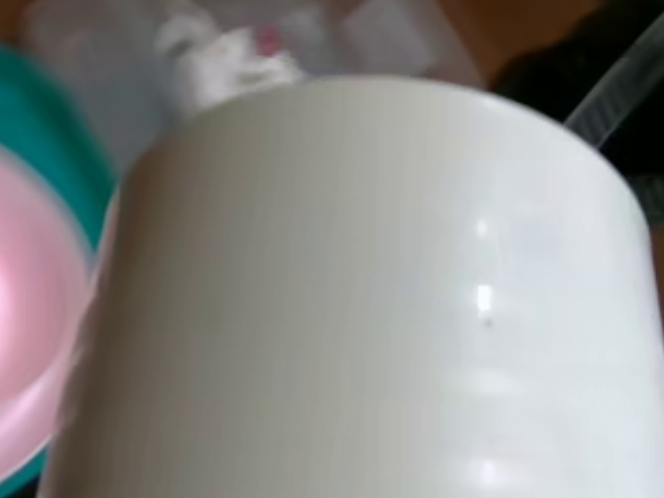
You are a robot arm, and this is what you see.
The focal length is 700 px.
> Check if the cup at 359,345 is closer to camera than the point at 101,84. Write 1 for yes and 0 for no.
1
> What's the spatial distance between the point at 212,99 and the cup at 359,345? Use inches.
16.3 inches
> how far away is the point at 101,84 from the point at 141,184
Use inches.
14.3 inches
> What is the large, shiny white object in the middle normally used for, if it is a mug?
holding drinks
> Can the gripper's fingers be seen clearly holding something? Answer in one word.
No
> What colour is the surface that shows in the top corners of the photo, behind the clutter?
brown, like wood
